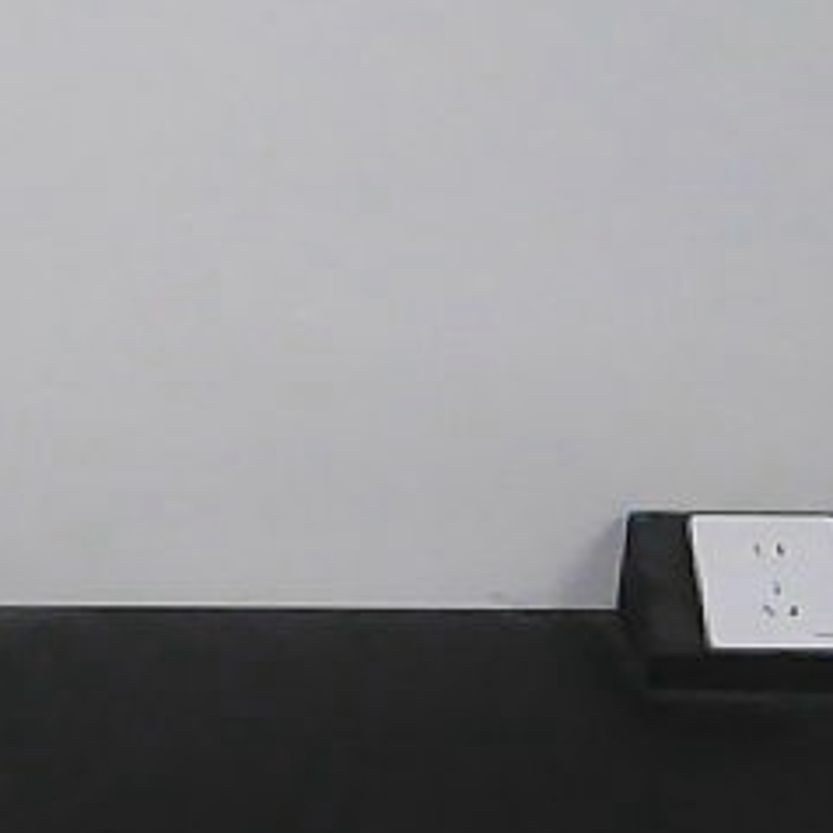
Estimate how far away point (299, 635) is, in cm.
103.3
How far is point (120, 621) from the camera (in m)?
1.05
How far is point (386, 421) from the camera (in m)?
1.00
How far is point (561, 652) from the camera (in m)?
1.00
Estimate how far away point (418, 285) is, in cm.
96.8
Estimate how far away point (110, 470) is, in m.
1.02
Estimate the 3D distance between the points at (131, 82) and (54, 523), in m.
0.27
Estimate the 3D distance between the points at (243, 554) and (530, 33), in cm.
34.4
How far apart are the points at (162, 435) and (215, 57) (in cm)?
22.3
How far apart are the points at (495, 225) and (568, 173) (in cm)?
4.8
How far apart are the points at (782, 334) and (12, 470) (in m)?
0.45
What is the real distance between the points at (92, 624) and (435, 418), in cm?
24.2
